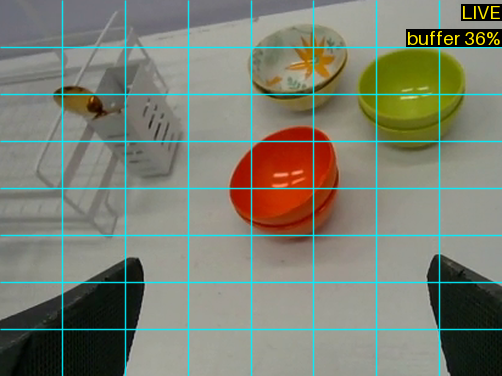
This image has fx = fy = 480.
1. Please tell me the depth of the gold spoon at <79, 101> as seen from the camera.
Depth: 0.46 meters.
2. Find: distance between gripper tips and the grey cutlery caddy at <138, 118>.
Around 0.43 meters, I'd say.
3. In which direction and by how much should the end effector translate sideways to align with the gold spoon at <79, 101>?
Maybe 0.20 meters left.
